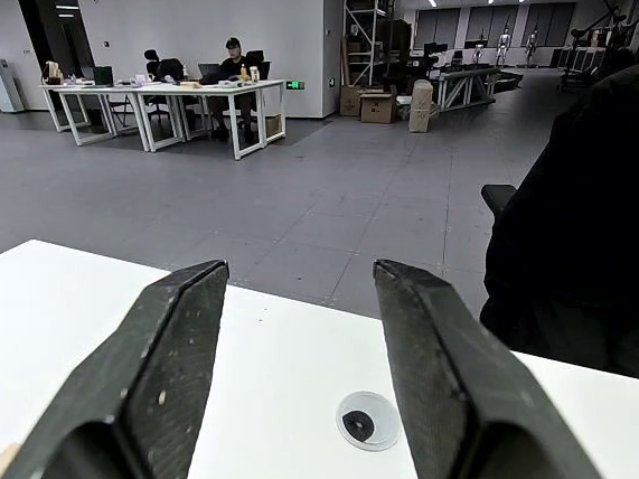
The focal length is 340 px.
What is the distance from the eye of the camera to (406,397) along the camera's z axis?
0.242 feet

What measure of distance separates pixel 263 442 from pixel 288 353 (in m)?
0.103

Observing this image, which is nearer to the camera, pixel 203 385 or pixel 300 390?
pixel 203 385

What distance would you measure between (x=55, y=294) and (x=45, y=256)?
139 mm

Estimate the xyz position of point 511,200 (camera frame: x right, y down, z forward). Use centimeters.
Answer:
(42.4, -8.4, 77.8)

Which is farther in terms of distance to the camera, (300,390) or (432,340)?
(300,390)

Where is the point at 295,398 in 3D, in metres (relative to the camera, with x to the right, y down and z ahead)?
(-0.024, 0.160, 0.336)

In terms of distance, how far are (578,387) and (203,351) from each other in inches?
16.03

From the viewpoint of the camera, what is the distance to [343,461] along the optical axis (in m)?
0.284

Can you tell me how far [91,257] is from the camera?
57.3cm

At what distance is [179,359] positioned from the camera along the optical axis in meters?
0.065

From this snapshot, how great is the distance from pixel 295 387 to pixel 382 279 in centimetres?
29.5

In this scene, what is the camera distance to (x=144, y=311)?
0.065 m

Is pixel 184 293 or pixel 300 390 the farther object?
pixel 300 390

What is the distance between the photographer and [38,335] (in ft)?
1.359

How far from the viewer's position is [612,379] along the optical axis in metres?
0.353

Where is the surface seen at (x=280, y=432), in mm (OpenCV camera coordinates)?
(-36, 177, 306)

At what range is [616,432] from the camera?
30.4 centimetres

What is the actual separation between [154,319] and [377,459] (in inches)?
11.52

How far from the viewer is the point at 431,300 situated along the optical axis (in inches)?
2.72
